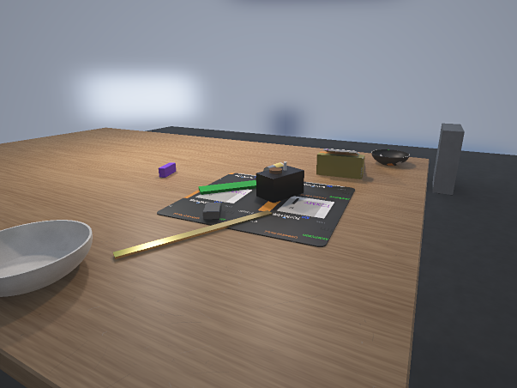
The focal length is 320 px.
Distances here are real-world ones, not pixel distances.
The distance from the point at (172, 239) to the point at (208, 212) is 8 cm.
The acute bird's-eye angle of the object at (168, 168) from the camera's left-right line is 76 degrees.
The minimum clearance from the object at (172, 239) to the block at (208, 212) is 2 cm.
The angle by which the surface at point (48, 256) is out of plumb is 90 degrees.
